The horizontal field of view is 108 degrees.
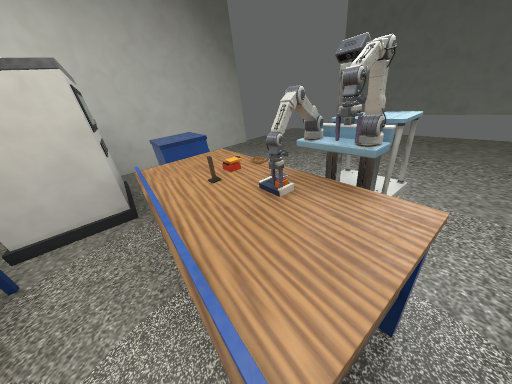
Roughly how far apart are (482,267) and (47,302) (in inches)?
140.60

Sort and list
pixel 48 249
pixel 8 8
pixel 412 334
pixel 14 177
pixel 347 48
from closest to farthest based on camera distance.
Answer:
pixel 347 48 < pixel 412 334 < pixel 14 177 < pixel 48 249 < pixel 8 8

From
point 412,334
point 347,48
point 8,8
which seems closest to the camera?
point 347,48

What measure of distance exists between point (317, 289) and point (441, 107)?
9.358 metres

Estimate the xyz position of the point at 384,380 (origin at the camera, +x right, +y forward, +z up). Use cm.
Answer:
(65.9, 95.3, -96.7)

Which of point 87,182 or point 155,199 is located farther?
point 87,182

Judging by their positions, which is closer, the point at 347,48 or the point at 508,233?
the point at 347,48

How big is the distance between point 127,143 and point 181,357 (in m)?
4.865

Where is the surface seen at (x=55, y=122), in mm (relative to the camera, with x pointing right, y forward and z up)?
(-2156, 1998, 747)

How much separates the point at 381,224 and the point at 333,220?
0.575 ft

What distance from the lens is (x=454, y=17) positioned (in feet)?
18.572

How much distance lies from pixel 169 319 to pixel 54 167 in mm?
2168

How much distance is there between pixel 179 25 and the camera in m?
4.452

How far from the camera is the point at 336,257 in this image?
2.027ft

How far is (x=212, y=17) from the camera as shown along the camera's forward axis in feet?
15.762

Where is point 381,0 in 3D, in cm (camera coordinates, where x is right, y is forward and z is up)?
(459.0, 679.6, 700.4)

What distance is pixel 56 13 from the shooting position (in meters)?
3.354

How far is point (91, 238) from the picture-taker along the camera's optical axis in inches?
94.15

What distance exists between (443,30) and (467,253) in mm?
8290

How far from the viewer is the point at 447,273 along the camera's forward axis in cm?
141.7

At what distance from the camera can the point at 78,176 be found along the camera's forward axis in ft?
7.349

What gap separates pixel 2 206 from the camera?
1.956m

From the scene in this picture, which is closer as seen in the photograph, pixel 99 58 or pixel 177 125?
pixel 99 58
